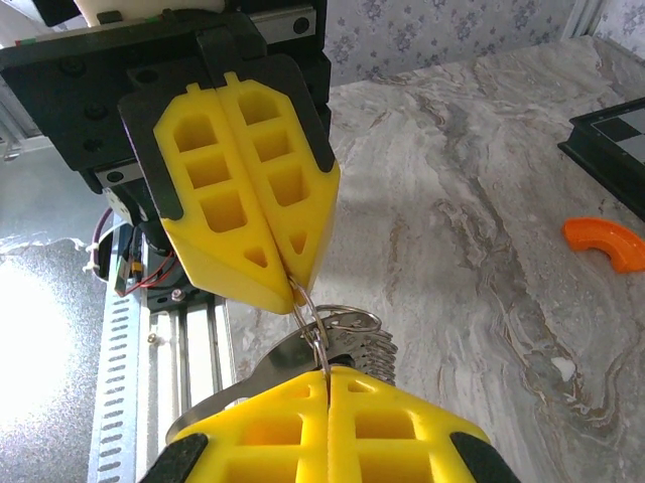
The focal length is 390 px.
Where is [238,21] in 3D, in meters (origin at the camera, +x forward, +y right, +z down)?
(0.124, -0.027, -0.070)

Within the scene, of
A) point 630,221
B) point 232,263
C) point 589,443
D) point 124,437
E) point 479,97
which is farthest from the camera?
point 479,97

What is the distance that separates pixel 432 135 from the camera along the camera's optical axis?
0.564 metres

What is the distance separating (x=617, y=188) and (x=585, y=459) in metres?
0.318

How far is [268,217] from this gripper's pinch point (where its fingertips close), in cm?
4.6

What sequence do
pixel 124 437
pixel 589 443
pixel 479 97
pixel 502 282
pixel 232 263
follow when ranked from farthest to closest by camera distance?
pixel 479 97
pixel 502 282
pixel 124 437
pixel 589 443
pixel 232 263

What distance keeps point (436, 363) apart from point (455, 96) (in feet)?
1.451

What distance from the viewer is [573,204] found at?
46.6cm

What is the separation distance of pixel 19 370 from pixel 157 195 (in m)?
0.412

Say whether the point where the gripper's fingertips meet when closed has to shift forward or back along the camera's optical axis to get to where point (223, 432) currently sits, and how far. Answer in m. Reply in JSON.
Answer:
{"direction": "back", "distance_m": 0.028}

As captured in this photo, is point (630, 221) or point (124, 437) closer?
point (124, 437)

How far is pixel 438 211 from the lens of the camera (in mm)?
474

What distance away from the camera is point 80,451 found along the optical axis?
33.8 centimetres

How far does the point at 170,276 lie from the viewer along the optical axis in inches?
17.05

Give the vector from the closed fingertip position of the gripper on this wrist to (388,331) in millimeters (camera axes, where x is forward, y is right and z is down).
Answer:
(292, 62, 52)

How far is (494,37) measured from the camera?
28.89 inches

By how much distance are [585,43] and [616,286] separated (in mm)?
524

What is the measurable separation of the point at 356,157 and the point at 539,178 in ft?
0.779

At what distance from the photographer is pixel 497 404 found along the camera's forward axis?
0.336 meters

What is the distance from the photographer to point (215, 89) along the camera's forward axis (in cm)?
11.3

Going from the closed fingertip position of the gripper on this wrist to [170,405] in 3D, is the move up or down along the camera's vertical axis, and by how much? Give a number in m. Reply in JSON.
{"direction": "down", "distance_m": 0.114}

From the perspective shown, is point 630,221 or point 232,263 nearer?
point 232,263

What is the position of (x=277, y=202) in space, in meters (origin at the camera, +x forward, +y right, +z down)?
(0.107, -0.013, -0.011)

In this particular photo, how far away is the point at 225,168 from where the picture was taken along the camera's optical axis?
0.108 m

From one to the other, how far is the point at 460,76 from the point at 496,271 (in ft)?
1.281

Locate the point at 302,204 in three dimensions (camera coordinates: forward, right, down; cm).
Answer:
(10.9, -0.6, -1.0)

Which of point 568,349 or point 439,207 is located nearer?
point 568,349
